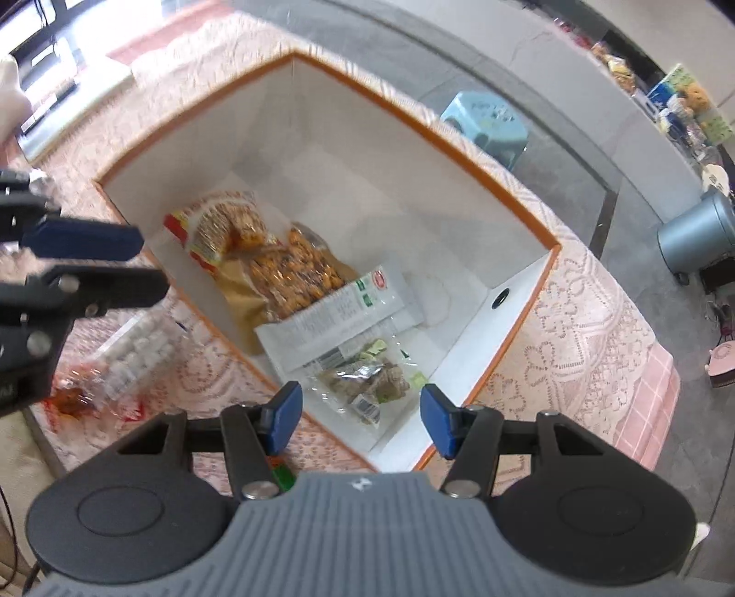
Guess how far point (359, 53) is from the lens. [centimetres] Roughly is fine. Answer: 101 cm.
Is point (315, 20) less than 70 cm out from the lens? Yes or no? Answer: No.
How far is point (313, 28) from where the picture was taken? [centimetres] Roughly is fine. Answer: 102 cm.
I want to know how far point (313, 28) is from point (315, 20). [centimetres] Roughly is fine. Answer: 8 cm.
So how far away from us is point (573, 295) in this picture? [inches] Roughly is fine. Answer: 14 in.
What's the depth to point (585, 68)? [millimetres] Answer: 867 mm.
